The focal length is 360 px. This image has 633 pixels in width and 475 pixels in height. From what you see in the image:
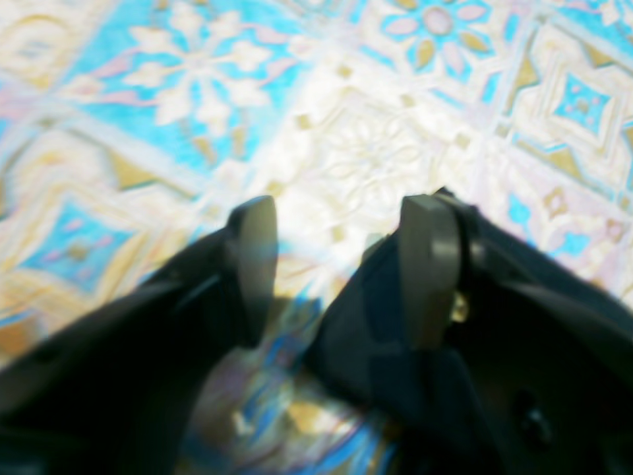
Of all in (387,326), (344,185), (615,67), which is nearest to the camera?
(387,326)

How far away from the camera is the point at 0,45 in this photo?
0.531 ft

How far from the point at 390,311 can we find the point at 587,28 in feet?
0.668

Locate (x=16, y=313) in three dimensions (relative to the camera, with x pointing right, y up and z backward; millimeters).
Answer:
(-107, -27, -138)

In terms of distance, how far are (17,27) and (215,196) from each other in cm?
11.4

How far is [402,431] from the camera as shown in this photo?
0.437 ft

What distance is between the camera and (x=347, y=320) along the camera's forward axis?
0.140m

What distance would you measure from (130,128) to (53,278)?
0.215ft

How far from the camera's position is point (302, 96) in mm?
166

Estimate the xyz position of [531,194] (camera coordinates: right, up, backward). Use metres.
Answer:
(0.105, 0.021, -0.165)

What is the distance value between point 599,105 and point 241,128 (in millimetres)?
189

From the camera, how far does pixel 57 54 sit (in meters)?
0.162

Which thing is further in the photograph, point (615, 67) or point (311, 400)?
point (615, 67)

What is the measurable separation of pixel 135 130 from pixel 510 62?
18.5 centimetres

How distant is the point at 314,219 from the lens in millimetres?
154

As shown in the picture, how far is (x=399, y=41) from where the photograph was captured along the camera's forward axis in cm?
17.7

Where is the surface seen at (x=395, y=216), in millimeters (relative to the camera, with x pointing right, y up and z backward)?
(35, 9, -157)

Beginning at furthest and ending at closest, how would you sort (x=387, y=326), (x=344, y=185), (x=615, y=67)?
(x=615, y=67), (x=344, y=185), (x=387, y=326)

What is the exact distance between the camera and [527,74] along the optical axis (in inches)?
7.10

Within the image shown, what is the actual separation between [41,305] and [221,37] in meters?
0.133

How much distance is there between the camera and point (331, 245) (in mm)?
152

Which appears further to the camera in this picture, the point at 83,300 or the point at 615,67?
the point at 615,67

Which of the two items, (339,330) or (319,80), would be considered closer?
(339,330)
